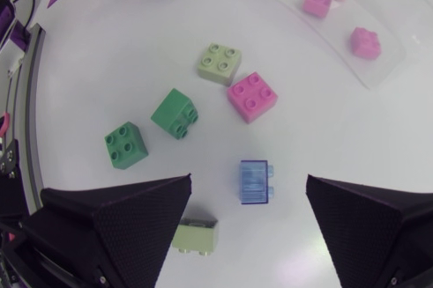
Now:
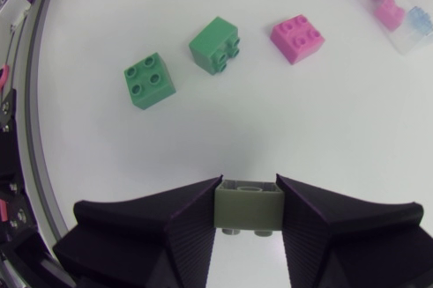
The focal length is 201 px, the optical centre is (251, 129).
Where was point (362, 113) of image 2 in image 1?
[322, 161]
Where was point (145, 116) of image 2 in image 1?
[125, 175]
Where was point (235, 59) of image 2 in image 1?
[196, 124]
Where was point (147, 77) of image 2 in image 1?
[122, 146]
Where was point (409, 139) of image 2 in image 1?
[378, 178]
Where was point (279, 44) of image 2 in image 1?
[234, 105]
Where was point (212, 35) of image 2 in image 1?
[169, 108]
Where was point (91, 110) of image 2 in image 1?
[82, 166]
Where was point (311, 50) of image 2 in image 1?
[265, 108]
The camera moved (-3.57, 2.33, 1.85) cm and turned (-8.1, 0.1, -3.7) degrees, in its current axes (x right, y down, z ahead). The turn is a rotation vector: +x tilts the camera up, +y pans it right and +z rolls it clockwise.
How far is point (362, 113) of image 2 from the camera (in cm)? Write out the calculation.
Same point in image 1: (322, 161)
Lens distortion: too large to triangulate
Depth ~ 15.9 cm
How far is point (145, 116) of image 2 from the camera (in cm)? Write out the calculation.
Same point in image 1: (125, 175)
Lens distortion: too large to triangulate
Depth ~ 14.4 cm
